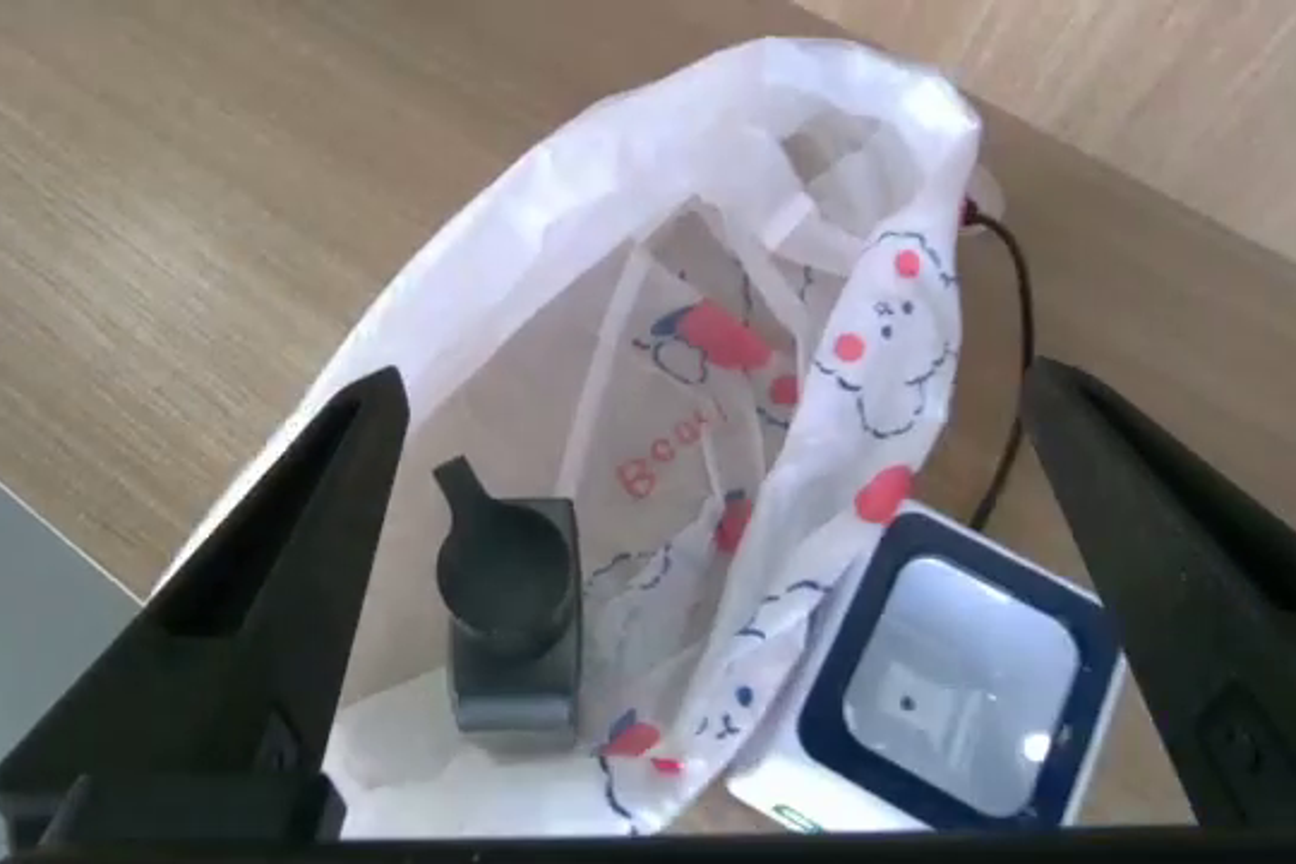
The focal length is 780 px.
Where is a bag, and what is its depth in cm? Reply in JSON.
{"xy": [663, 332], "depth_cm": 35.9}
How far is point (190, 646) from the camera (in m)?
0.069
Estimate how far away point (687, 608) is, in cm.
28.4
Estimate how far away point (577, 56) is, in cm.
45.8
